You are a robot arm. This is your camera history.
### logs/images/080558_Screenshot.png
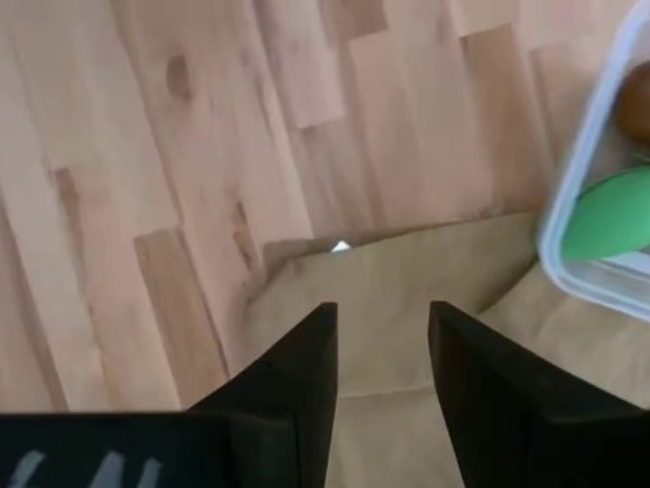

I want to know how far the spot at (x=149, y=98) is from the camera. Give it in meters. Relative to the camera, the spot at (x=149, y=98) sits at a depth of 0.326m.
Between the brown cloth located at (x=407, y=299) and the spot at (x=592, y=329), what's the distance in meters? A straight line from the brown cloth located at (x=407, y=299) to the spot at (x=592, y=329) would be 0.134m long.
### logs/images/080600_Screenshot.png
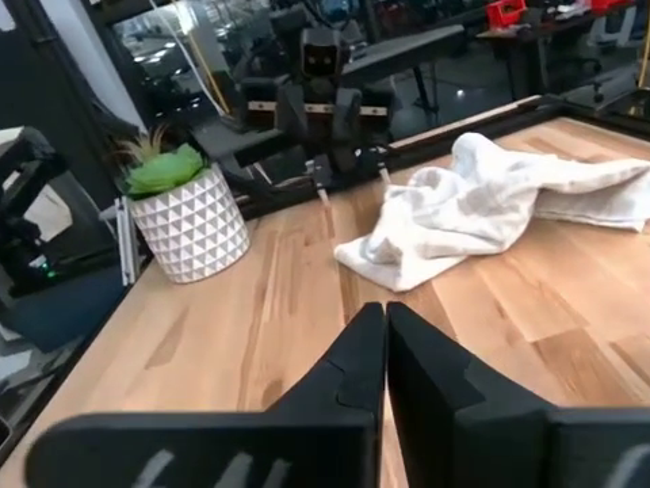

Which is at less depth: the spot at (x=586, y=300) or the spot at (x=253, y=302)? Between the spot at (x=586, y=300) and the spot at (x=253, y=302), the one that comes first in depth is the spot at (x=586, y=300).
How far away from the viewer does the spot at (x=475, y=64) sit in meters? From the lens, the spot at (x=475, y=64) is about 3.700m away.
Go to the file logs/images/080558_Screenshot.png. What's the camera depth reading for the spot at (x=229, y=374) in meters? The spot at (x=229, y=374) lies at roughly 0.336m from the camera.
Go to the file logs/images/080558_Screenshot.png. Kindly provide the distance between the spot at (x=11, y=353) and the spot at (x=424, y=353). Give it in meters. The direct distance between the spot at (x=11, y=353) and the spot at (x=424, y=353) works out to 0.316m.
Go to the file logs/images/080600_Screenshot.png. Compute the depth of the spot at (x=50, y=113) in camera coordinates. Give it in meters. The camera sees the spot at (x=50, y=113) at a depth of 3.000m.
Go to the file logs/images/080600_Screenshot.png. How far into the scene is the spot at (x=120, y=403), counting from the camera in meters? Along the camera's viewing axis, the spot at (x=120, y=403) is 0.420m out.
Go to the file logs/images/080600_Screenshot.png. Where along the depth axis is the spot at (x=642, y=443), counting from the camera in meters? The z-distance from the camera to the spot at (x=642, y=443) is 0.035m.
